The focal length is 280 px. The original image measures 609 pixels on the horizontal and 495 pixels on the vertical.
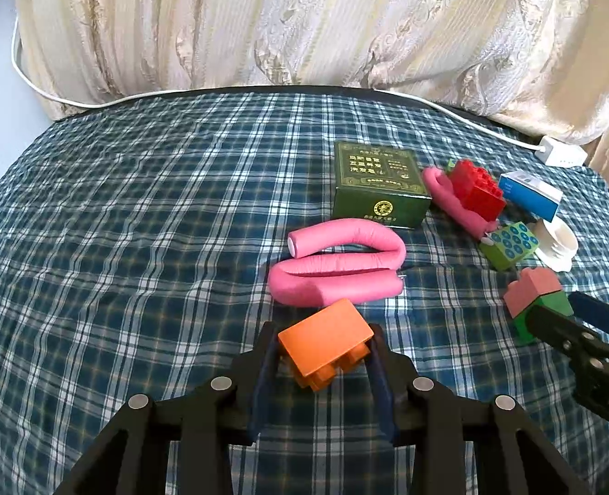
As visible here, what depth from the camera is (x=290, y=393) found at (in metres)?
0.121

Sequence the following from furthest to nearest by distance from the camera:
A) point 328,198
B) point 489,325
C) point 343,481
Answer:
point 328,198
point 489,325
point 343,481

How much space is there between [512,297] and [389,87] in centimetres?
38.0

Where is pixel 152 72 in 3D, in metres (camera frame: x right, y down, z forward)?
(-0.259, -0.293, 0.356)

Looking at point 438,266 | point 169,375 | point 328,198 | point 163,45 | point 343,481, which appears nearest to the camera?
point 343,481

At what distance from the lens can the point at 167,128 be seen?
294 mm

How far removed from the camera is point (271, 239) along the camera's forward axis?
0.184 m

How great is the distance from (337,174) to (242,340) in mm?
118

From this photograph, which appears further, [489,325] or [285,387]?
[489,325]

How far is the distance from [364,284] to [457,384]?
76 millimetres

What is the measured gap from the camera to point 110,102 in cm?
37.3

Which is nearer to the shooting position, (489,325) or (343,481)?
(343,481)

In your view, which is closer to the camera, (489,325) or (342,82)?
(489,325)

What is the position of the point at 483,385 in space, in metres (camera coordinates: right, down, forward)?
(0.099, 0.077, 0.120)

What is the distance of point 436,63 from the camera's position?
12.59 inches

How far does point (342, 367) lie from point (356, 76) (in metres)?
0.422

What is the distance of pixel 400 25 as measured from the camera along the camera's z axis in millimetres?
295

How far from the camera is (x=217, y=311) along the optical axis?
0.147 m

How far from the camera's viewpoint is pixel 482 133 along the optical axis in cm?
35.0

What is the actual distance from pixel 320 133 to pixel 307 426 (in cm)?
27.0

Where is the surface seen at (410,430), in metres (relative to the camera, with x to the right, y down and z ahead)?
(0.028, 0.049, 0.060)

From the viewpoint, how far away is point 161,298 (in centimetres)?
14.9

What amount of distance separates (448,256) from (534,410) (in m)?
0.125
